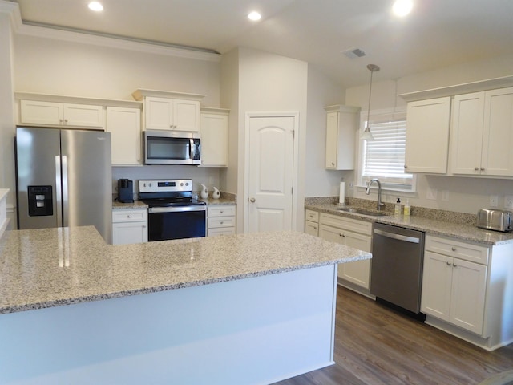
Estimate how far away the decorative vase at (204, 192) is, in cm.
497.7
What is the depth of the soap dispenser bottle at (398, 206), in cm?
405.3
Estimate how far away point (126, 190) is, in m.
4.504
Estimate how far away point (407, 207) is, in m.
3.947
